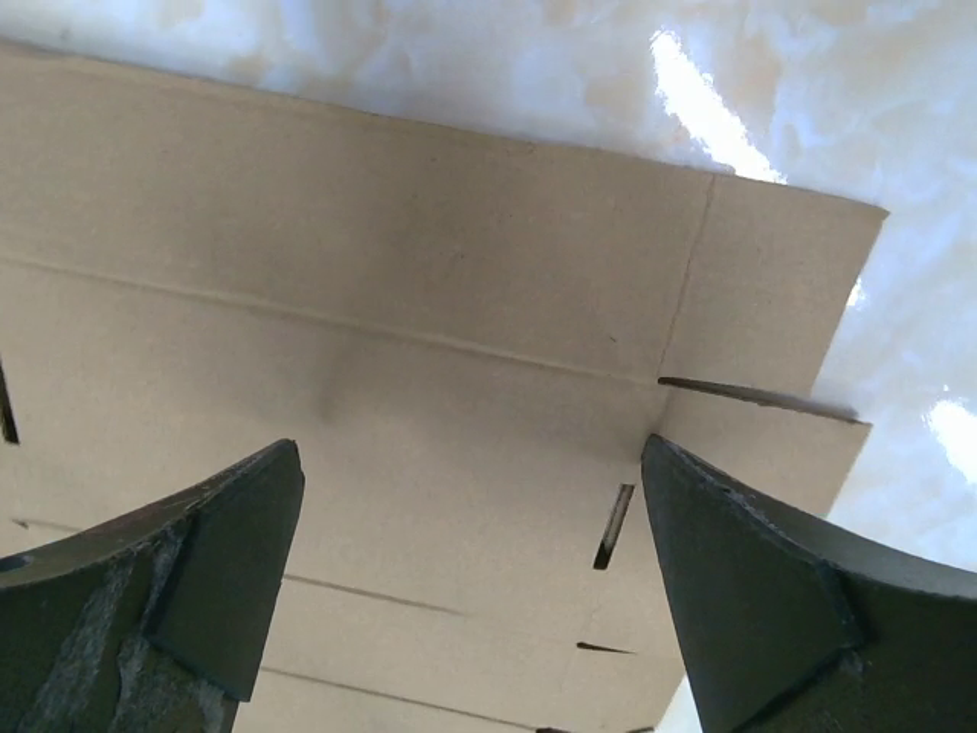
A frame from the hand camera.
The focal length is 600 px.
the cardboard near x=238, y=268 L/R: left
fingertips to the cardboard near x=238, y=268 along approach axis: 35 millimetres
